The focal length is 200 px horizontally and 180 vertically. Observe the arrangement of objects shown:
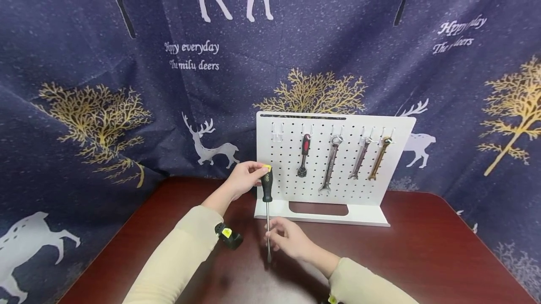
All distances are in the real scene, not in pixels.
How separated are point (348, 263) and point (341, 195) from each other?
0.29 m

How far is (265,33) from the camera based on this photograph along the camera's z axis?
0.41m

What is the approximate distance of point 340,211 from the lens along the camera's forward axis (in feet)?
2.02

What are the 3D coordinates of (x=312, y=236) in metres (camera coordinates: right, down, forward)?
(0.111, 0.257, 0.545)

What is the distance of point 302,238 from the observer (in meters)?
0.41

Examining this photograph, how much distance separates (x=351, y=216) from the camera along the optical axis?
1.965 ft

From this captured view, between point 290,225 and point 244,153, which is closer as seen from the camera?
point 290,225

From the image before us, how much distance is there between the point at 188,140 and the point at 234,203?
0.27 metres

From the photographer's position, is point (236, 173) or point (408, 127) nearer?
point (236, 173)

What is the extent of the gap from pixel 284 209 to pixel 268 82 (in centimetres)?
42.1

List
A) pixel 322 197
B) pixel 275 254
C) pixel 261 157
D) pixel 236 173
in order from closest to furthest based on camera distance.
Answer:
pixel 236 173, pixel 275 254, pixel 261 157, pixel 322 197

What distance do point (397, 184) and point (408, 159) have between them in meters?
0.12

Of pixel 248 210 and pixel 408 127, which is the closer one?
pixel 408 127

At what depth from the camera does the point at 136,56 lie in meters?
0.49

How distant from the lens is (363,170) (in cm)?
57.6

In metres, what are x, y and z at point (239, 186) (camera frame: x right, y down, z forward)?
(-0.066, 0.079, 0.407)

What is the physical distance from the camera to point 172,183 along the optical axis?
859 millimetres

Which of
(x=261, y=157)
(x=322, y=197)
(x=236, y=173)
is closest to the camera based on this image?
(x=236, y=173)

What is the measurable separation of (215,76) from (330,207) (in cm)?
53.4

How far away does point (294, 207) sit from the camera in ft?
2.08

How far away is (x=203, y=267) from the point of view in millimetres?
481

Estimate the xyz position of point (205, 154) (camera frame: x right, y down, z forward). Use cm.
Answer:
(-20.7, 0.9, 61.6)

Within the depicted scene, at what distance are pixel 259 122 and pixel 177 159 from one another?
329 mm
